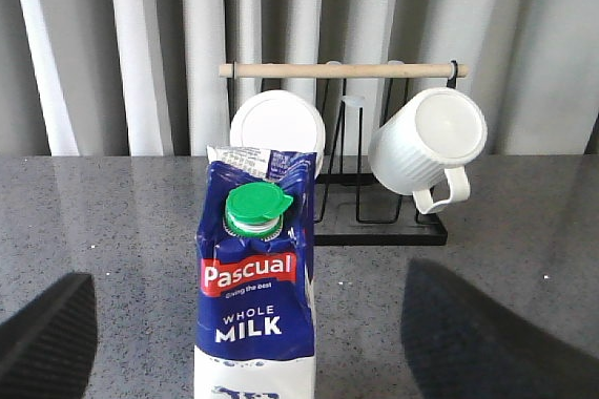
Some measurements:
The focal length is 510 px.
The physical width of the cup at (436, 133) comes out to 4.5 in.
